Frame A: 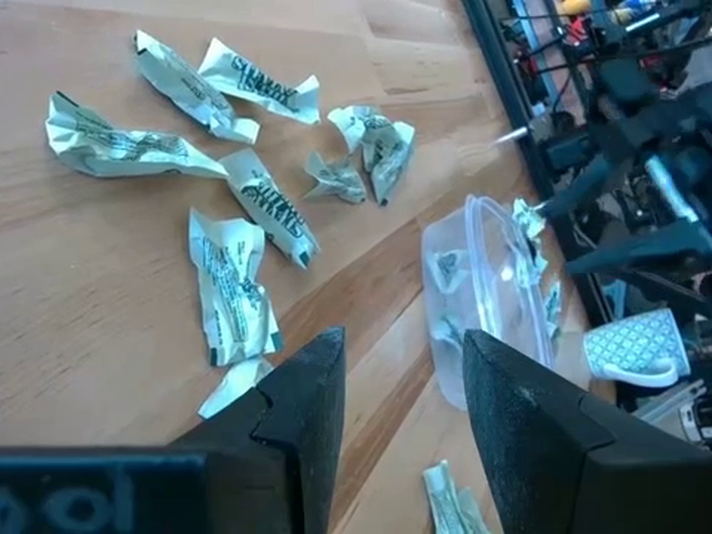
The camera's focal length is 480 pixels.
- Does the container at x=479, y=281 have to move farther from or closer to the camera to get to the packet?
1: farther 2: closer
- 2: closer
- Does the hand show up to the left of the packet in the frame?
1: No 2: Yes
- 1: No
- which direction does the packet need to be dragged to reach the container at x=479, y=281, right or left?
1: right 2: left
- 1: right
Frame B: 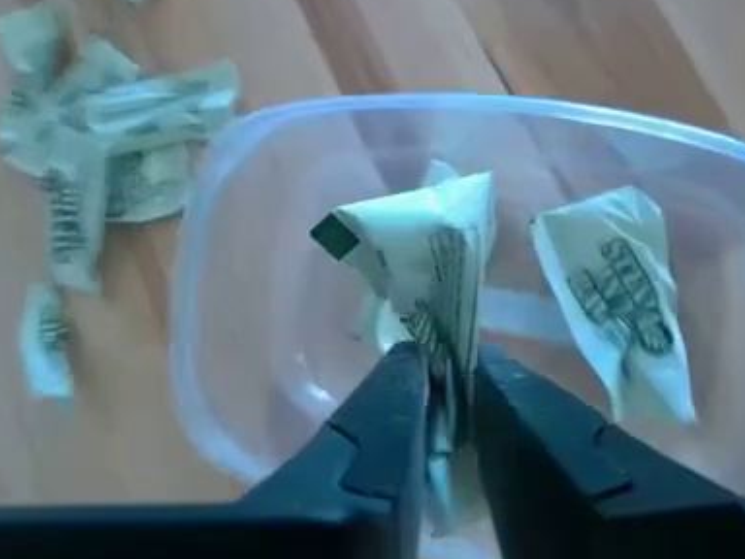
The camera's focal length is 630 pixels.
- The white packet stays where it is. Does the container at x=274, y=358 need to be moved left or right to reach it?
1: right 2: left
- 1: right
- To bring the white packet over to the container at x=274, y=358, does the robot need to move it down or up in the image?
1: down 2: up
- 1: down
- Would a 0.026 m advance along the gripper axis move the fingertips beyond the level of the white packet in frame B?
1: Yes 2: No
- 2: No
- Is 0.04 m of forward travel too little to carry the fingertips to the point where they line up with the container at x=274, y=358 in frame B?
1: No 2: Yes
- 2: Yes
